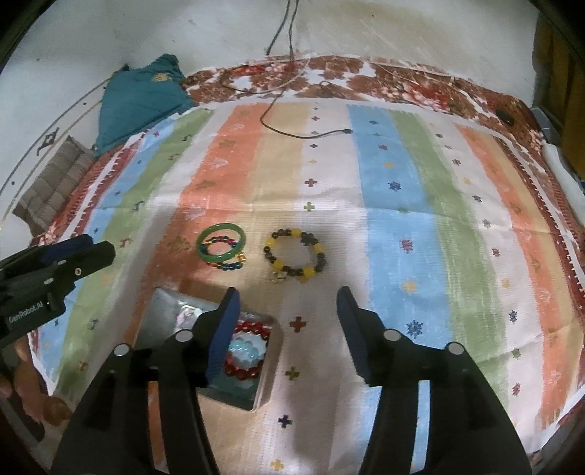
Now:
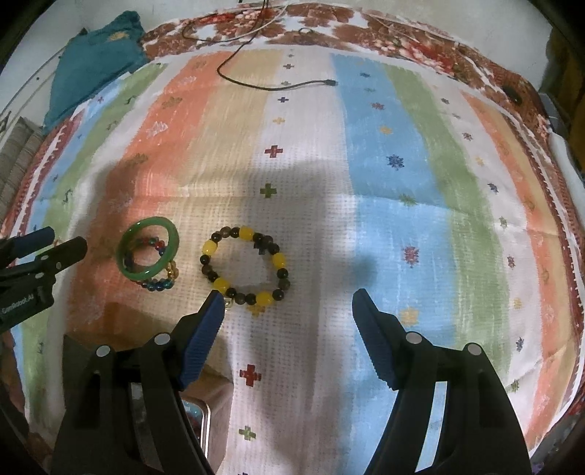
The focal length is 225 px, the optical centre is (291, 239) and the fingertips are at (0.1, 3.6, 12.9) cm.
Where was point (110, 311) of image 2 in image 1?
[184, 286]
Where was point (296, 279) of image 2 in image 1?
[330, 259]
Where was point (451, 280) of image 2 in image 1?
[440, 262]
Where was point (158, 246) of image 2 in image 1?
[230, 242]
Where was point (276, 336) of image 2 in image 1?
[317, 296]
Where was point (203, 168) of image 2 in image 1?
[261, 192]
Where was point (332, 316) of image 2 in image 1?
[354, 282]
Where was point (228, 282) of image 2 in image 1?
[284, 262]
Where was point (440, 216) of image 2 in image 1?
[428, 220]
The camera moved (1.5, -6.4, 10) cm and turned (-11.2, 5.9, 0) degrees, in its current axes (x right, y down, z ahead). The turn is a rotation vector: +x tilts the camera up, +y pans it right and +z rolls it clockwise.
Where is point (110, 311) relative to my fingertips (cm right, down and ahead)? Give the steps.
Same point in image 1: (184, 286)
Lens distortion: too large to triangulate
Depth by eye ≈ 16.9 cm
Right of the camera ≈ -19.0 cm
Down from the camera ≈ 7.5 cm
Offset = (right, down, depth) - fingertips = (-19.0, 7.5, 16.9) - (0.1, 3.6, 12.9) = (-19.1, 3.9, 4.0) cm
Would the fingertips close on that exact spot? no
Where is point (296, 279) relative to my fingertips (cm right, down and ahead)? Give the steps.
Same point in image 1: (330, 259)
Lens distortion: small
With the camera's turn undone = (330, 259) rotated by (11.2, -5.9, 0) degrees = (306, 215)
Shift in y = 215 - 279 = -64 px
Pixels from centre = 215 - 239 = -24 px
Depth = (focal length · move down - pixels from centre · move ahead) / shift = (225 · (-6.4) - (-24) · 10) / (-64) = (-1440 - (-240)) / (-64) = -1200 / (-64) = 18.8 cm
Right of the camera = (x - centre x) · depth / focal length = (296 - 291) · 18.8 / 225 = 0.4 cm
Down from the camera = (y - centre y) · depth / focal length = (279 - 239) · 18.8 / 225 = 3.3 cm
Offset = (right, down, depth) - fingertips = (0.4, 3.3, 18.8) - (0.1, 3.6, 12.9) = (0.3, -0.3, 5.9) cm
Would the fingertips close on that exact spot? no
